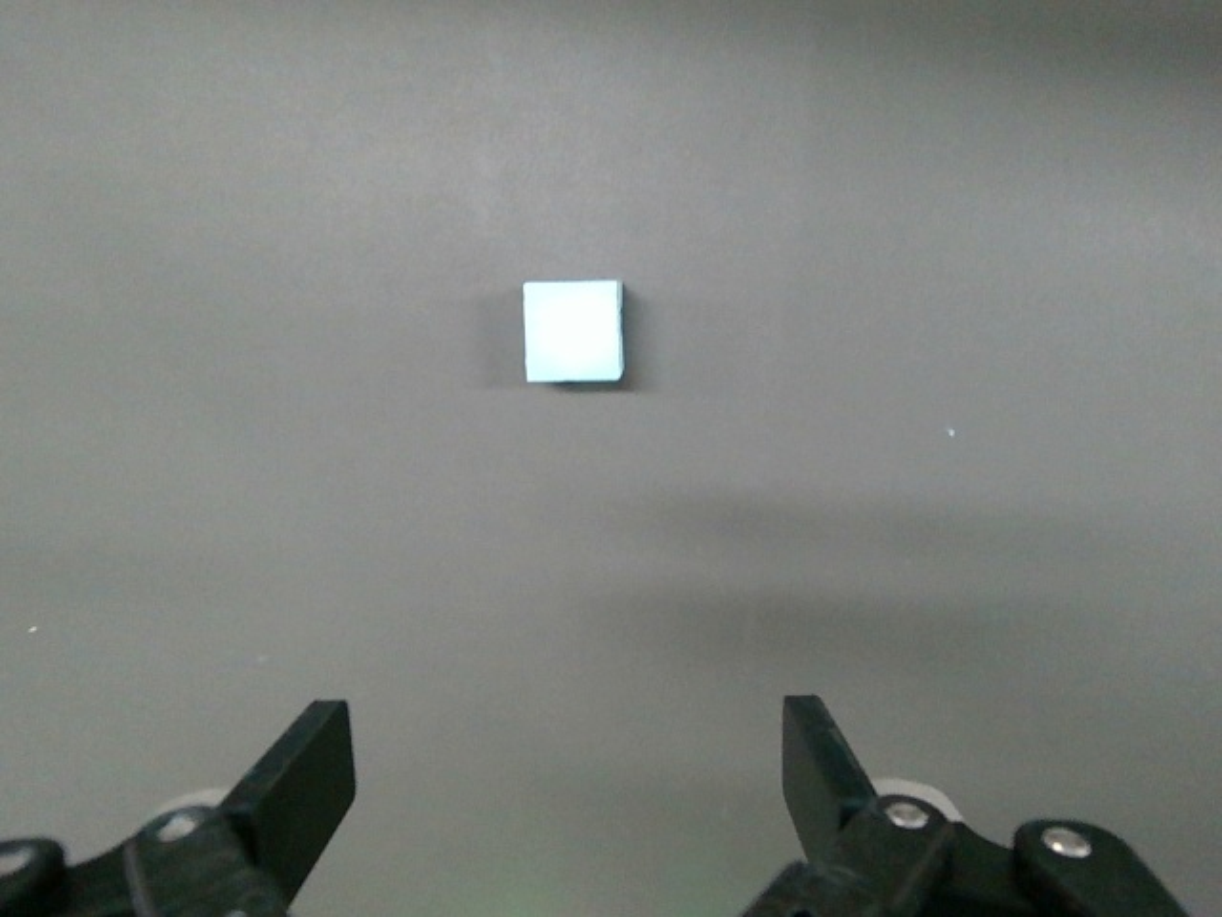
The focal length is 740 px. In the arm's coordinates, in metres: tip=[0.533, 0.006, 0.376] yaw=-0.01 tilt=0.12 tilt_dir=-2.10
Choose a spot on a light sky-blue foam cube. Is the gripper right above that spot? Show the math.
Light sky-blue foam cube: pixel (575, 333)
Where the gripper would land: (633, 453)
Offset right in the image ≈ -0.033 m
Offset up in the image ≈ 0.088 m
Image right, in the arm's axes = (cos(yaw), sin(yaw)) = (cos(-0.01), sin(-0.01)) = (1.000, -0.010)
Image up, in the arm's axes = (-sin(yaw), cos(yaw)) = (0.010, 1.000)
Move = offset right · image right + offset up · image up = -0.033 · (1.000, -0.010) + 0.088 · (0.010, 1.000) = (-0.032, 0.088) m
New position = tip + move = (0.533, 0.006) + (-0.032, 0.088) = (0.501, 0.094) m
Distance to move = √((-0.032)² + 0.088²) = 0.094 m
Lined up (within 0.02 m)? 0.094 ≥ 0.02, so no
